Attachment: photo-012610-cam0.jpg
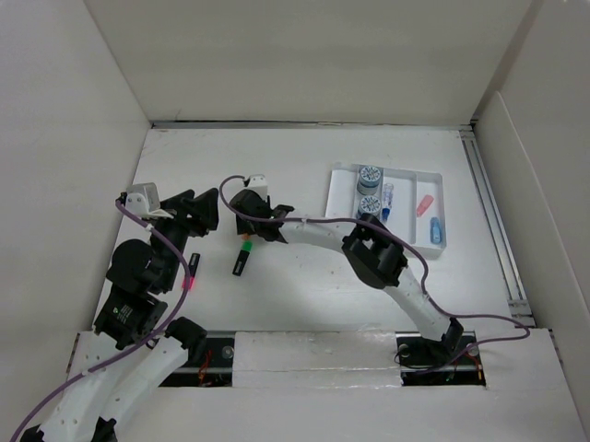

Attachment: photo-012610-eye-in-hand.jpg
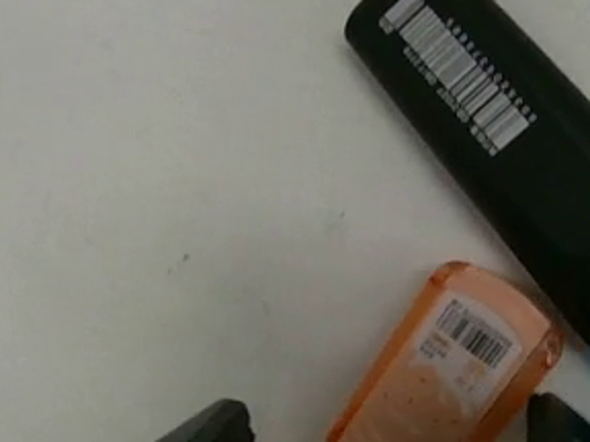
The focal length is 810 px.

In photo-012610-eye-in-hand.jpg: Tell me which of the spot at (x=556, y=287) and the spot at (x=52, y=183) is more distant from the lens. the spot at (x=52, y=183)
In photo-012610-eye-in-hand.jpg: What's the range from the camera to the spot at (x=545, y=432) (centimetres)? 12.3 cm
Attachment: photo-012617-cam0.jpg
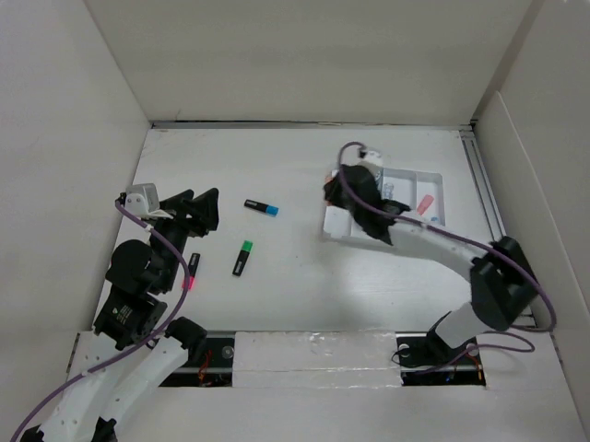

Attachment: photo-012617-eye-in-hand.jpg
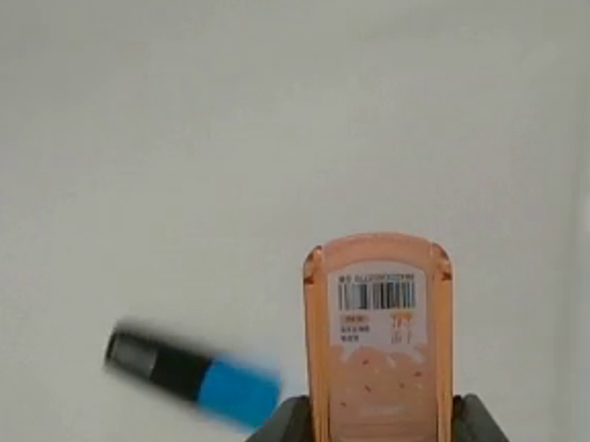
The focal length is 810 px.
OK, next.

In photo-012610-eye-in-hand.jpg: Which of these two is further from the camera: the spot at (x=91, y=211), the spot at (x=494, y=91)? the spot at (x=91, y=211)
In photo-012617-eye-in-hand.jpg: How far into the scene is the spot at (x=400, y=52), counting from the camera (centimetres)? 36.7 cm
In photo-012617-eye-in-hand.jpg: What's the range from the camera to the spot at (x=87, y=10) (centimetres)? 51.8 cm
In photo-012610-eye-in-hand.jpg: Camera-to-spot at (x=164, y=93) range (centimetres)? 17.3 cm
